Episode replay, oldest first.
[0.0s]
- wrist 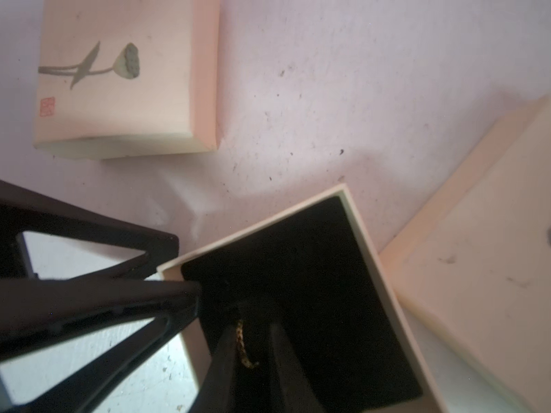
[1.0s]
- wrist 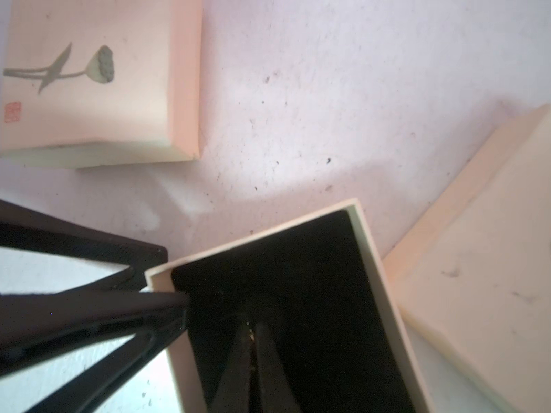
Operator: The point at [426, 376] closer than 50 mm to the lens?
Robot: nope
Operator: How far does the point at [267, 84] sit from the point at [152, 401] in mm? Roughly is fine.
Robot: 172
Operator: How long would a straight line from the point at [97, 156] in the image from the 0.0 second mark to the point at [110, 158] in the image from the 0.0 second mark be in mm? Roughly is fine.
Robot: 8
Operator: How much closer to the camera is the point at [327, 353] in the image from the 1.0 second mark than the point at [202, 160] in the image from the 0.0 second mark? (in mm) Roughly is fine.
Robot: 34
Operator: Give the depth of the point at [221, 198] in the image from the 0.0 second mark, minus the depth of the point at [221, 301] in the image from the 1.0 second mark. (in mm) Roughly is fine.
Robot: 27
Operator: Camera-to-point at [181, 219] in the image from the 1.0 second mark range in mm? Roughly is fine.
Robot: 125
